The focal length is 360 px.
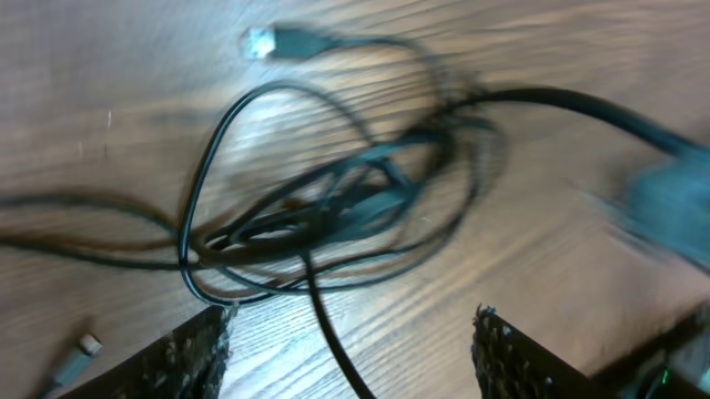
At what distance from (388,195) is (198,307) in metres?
0.14

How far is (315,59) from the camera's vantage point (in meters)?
0.20

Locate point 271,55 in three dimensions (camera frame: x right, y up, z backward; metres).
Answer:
(-0.046, 0.078, -0.193)

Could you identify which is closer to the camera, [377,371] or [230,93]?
[230,93]

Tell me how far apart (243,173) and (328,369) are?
0.497 feet

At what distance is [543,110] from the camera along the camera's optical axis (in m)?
0.28

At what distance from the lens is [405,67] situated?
0.23 metres

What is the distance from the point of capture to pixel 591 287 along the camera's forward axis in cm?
35.1

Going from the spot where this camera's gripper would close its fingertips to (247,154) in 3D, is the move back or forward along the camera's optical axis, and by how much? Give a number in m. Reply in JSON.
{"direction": "forward", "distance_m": 0.106}

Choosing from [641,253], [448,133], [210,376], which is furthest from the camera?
[641,253]

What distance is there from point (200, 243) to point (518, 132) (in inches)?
9.22

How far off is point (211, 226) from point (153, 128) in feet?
0.20

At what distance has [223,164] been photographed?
0.20 m

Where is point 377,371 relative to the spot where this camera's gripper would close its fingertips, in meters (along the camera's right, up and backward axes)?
(0.017, -0.096, -0.177)

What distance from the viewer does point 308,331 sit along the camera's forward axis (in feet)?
0.79

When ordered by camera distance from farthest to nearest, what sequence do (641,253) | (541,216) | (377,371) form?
(641,253), (541,216), (377,371)

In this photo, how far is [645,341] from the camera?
0.41m

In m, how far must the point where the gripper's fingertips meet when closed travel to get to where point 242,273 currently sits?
0.14

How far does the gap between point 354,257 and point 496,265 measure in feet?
0.42

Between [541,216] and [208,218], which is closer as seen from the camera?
[208,218]

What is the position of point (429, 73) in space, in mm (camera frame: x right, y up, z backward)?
(48, 82, -232)

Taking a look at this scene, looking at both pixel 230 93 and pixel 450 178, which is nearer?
pixel 230 93

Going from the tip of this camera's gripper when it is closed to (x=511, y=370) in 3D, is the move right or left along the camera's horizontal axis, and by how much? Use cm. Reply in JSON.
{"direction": "right", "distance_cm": 3.3}

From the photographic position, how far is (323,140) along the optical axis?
0.21m

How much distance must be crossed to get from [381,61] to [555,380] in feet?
0.64

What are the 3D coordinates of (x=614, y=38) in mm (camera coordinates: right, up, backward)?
(208, 130, -287)

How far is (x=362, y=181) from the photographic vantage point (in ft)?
0.76
